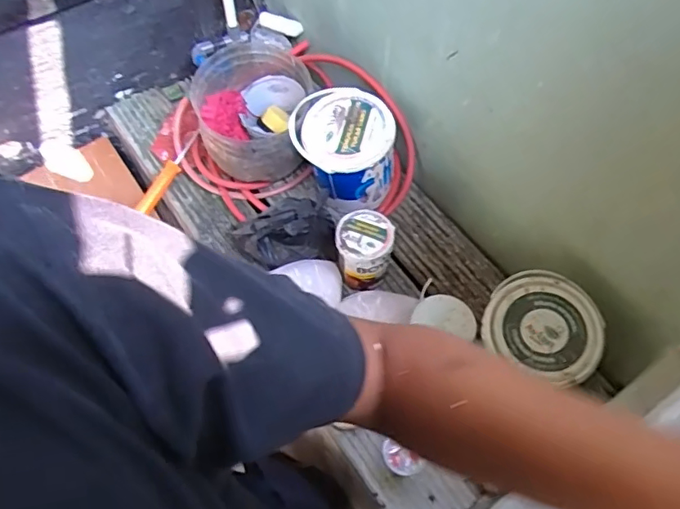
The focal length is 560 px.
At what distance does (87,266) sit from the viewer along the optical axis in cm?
18.8

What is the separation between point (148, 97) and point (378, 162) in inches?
26.70

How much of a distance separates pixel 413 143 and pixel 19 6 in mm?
805

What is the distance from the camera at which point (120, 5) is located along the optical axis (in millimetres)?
1217

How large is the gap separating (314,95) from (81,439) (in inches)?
40.34

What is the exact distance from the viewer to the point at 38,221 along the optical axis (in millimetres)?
183

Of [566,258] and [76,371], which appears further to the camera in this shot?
[566,258]

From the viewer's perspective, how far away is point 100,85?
1314 millimetres

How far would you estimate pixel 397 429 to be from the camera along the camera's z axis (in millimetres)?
353

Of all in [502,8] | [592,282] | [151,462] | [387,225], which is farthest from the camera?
[387,225]

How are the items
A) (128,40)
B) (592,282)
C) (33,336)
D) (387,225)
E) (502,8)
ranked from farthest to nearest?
(128,40) > (387,225) > (592,282) > (502,8) > (33,336)

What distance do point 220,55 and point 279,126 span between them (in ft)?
0.711

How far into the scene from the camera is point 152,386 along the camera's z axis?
211mm

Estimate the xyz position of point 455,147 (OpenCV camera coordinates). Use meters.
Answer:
(0.227, -0.211, 1.088)

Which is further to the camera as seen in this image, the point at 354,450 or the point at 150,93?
the point at 150,93

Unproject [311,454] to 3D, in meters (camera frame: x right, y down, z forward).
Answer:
(-0.075, 0.529, 1.486)

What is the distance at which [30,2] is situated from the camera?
105.2cm

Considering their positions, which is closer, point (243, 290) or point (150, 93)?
point (243, 290)

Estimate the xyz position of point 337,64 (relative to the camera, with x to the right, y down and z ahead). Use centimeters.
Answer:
(-0.7, -44.0, 126.9)

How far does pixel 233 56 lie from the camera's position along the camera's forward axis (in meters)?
1.227

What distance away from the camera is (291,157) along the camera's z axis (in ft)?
4.026

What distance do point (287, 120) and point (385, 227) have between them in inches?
12.54

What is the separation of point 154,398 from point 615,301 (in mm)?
904
